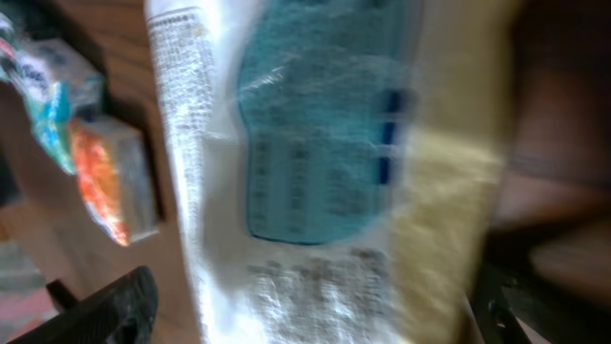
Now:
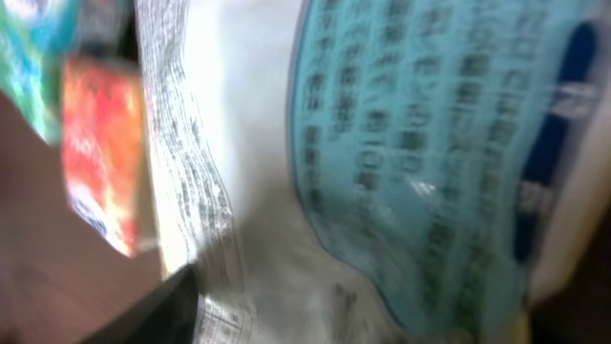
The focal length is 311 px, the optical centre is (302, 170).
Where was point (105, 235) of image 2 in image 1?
[109, 232]
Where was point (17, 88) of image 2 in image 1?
[47, 144]
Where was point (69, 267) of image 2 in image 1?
[109, 252]
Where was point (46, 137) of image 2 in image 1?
[67, 172]
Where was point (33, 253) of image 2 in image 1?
[88, 244]
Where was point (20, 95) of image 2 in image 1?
[49, 147]
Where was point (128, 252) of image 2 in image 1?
[123, 242]
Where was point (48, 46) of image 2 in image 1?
[56, 118]
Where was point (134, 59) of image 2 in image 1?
[112, 114]
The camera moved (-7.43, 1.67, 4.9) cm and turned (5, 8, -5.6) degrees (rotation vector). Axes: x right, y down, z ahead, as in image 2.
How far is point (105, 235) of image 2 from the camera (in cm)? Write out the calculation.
Match in image 1: (109, 232)
Lens distortion: small
With the camera's turn undone = (109, 232) rotated by (-5, -8, 5.6) degrees = (30, 245)
Disparity in x = 30 - 105 = -75 px
Pixels from centre = 30 - 302 = -272 px
Depth = (focal length · move right - pixels from centre · move ahead) / disparity = (311 · (-7.43) - (-272) · 4.9) / (-75) = (-2310.73 - (-1332.8)) / (-75) = -977.93 / (-75) = 13.0 cm
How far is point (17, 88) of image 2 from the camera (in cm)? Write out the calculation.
Match in image 1: (47, 144)
Lens distortion: small
With the camera's turn undone = (47, 144) rotated by (-5, -8, 5.6) degrees = (-30, 139)
Disparity in y = 139 - 88 = 51 px
Pixels from centre = 139 - 170 = -31 px
Depth = (focal length · move down - pixels from centre · move ahead) / disparity = (311 · 1.67 - (-31) · 4.9) / 51 = (519.37 - (-151.9)) / 51 = 671.27 / 51 = 13.2 cm
